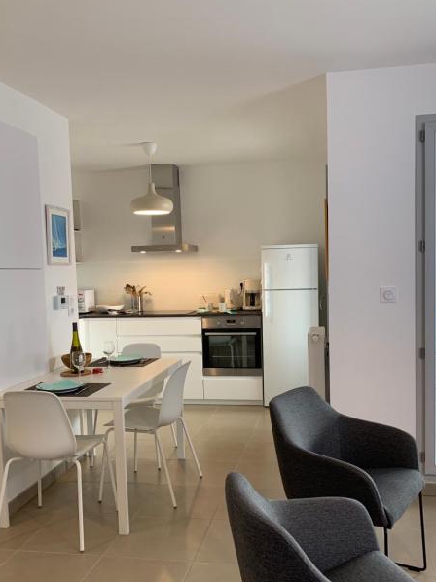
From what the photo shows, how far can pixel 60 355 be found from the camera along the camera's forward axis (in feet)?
14.3

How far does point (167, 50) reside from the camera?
3.22 metres

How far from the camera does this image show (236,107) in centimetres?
435

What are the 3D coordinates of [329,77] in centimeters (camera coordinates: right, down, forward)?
(67, -128, 367)

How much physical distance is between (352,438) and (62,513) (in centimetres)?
182

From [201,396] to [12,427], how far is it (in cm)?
325

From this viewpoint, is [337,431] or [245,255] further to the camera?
[245,255]

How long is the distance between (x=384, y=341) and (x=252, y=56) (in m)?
1.81

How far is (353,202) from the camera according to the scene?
3679 mm

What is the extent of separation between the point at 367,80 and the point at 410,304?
1358 millimetres

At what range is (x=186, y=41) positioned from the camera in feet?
10.2

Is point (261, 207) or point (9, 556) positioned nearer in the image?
point (9, 556)

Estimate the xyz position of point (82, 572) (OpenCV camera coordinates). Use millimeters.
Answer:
(-647, 1344, 2835)

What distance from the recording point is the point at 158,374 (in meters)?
3.89

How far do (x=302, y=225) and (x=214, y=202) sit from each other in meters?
1.00

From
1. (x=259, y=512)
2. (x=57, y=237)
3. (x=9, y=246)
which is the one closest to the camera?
(x=259, y=512)

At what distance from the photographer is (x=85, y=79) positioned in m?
3.63

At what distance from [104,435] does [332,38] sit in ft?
8.34

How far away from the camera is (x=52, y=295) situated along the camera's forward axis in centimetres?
426

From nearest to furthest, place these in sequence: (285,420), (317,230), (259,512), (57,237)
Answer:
1. (259,512)
2. (285,420)
3. (57,237)
4. (317,230)

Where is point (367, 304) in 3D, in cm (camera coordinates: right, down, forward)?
(91, 8, 368)

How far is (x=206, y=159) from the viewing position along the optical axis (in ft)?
21.0

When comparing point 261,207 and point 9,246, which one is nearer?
point 9,246
